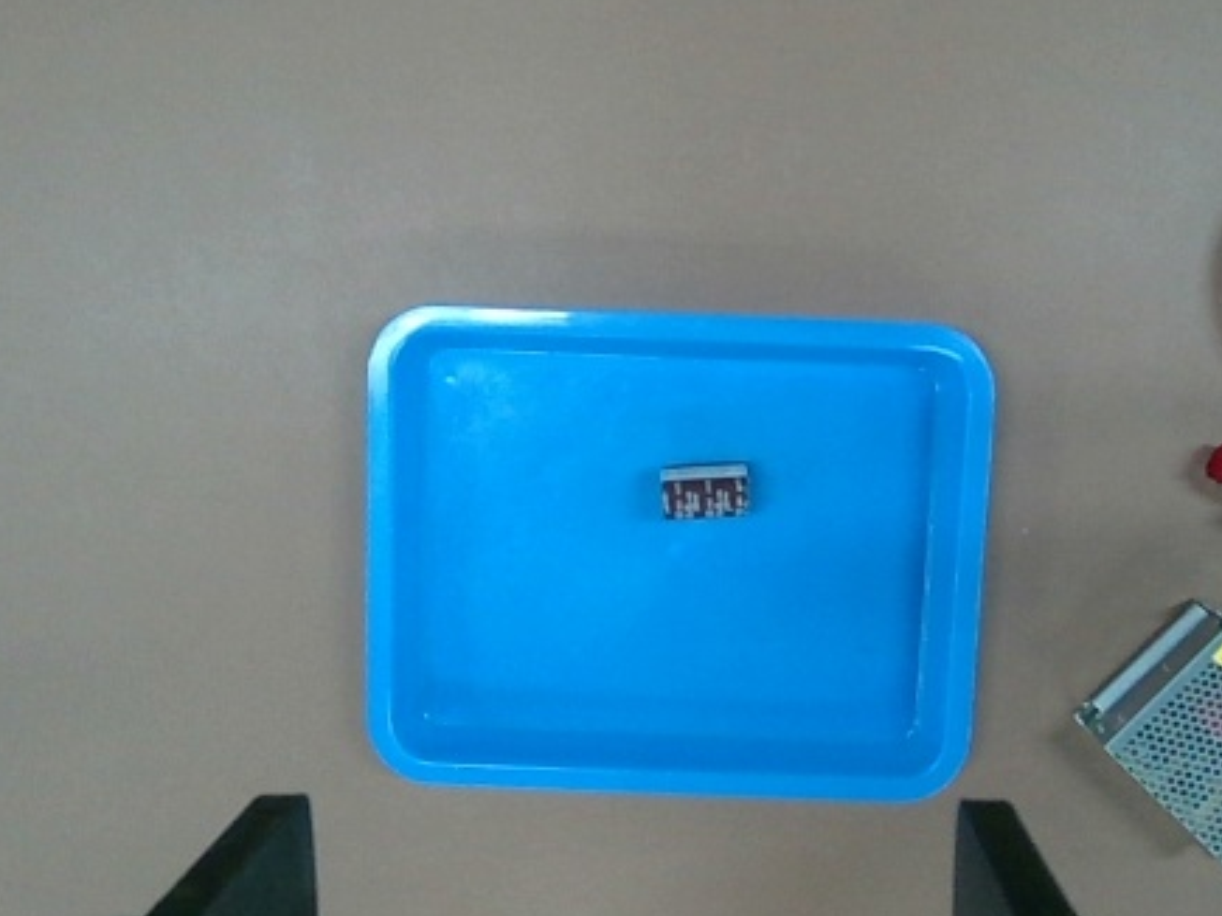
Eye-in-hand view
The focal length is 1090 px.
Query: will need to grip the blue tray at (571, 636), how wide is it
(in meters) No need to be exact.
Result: about 0.33 meters
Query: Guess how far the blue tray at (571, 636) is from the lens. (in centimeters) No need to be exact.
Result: about 62 centimeters
